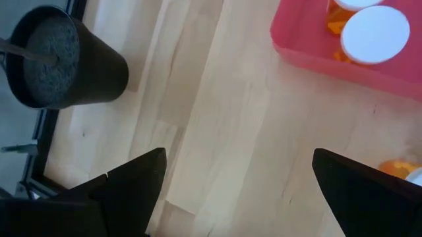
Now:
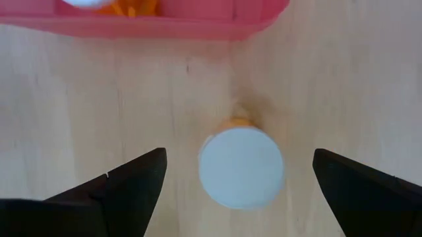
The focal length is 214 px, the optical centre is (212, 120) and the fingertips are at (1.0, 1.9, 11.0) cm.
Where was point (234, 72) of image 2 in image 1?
[414, 126]
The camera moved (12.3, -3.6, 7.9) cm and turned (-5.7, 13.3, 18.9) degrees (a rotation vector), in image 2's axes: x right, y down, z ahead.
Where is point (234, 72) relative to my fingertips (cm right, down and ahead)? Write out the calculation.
Same point in image 1: (414, 126)
Lens distortion: small
With the camera's turn undone = (414, 126) rotated by (5.7, -13.3, -18.9) degrees = (328, 57)
Disparity in x = 328 - 234 = 94 px
Pixels from centre = 328 - 212 = 116 px
Depth = (focal length * move right - pixels from centre * move ahead) / disparity = (214 * 12.3 - 116 * 7.9) / 94 = (2632.2 - 916.4) / 94 = 1715.8 / 94 = 18.3 cm
Right of the camera = (x - centre x) * depth / focal length = (234 - 212) * 18.3 / 214 = 1.9 cm
Down from the camera = (y - centre y) * depth / focal length = (72 - 120) * 18.3 / 214 = -4.1 cm
From the fingertips = (right, down, depth) - fingertips = (1.9, -4.1, 18.3) - (1.0, 1.9, 11.0) = (0.9, -6.0, 7.3) cm
Between the fingers? no
